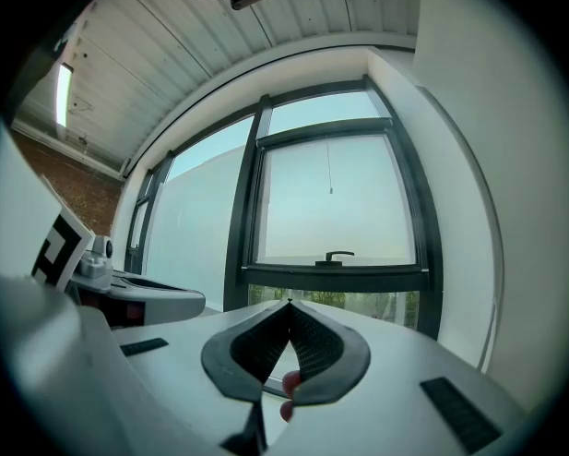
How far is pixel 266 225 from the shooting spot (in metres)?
0.773

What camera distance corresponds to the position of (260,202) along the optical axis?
80.0 centimetres

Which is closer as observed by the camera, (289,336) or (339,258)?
(289,336)

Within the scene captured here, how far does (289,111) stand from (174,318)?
1419 millimetres

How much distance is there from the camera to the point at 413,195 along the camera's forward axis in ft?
1.509

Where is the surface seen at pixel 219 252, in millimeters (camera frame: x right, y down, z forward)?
(-417, 154, 833)

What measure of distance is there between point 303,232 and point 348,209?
0.247 m

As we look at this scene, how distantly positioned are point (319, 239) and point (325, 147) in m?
0.574

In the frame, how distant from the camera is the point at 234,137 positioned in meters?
1.142

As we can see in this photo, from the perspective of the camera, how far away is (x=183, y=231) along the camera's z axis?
1048 mm

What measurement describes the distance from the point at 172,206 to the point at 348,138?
1667 mm

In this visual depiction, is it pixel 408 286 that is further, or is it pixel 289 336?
pixel 408 286

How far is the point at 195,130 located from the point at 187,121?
0.160 m

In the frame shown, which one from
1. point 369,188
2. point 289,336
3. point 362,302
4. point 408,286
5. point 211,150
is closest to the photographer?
point 289,336

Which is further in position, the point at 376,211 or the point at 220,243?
the point at 220,243

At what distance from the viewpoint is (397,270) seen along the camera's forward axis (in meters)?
0.437

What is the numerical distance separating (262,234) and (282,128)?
828 mm

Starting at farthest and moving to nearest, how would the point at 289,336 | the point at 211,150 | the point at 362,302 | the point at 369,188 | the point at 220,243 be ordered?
the point at 211,150 → the point at 220,243 → the point at 369,188 → the point at 362,302 → the point at 289,336

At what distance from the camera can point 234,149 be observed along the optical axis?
41.02 inches

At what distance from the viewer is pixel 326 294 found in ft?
1.864

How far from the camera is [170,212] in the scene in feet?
4.033

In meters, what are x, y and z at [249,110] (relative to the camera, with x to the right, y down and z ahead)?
(-0.358, -1.176, 1.136)

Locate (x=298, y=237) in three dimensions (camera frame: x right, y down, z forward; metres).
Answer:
(0.070, 0.049, 0.691)
